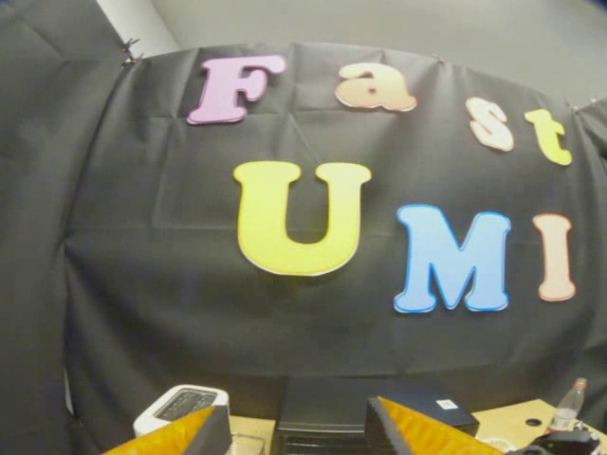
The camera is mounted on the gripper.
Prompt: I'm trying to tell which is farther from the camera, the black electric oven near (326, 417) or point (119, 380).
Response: point (119, 380)

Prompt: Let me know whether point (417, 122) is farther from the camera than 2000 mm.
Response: no

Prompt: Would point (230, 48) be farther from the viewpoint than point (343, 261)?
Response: yes

